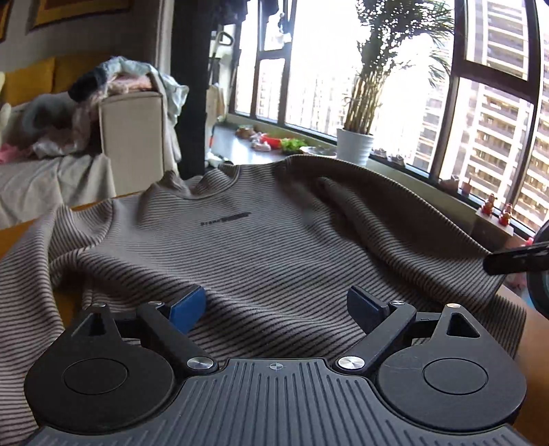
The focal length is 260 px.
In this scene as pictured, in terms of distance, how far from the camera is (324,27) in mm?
2043

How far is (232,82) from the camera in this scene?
3.71 m

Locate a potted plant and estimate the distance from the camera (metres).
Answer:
(356, 137), 1.773 metres

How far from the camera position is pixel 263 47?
2920 millimetres

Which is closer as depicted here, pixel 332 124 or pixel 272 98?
pixel 332 124

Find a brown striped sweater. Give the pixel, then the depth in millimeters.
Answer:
[261, 241], 226 millimeters

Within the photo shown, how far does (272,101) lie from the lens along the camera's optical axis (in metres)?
3.12

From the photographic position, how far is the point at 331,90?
2.34 m

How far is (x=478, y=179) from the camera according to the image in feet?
4.78

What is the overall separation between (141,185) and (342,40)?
7.565 feet

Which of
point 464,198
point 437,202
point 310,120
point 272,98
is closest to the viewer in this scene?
point 464,198

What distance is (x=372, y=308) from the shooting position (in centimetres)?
10.4

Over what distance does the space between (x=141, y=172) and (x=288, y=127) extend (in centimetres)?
237.6

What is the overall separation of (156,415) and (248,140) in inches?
126.75

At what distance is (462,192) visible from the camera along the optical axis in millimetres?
1536

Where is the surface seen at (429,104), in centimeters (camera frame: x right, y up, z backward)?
(118.3, 93.9, -154.1)

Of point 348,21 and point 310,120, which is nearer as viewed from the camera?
point 348,21

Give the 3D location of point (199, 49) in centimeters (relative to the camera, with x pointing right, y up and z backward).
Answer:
(-42.4, 100.3, -115.6)

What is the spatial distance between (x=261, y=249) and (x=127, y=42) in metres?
1.74
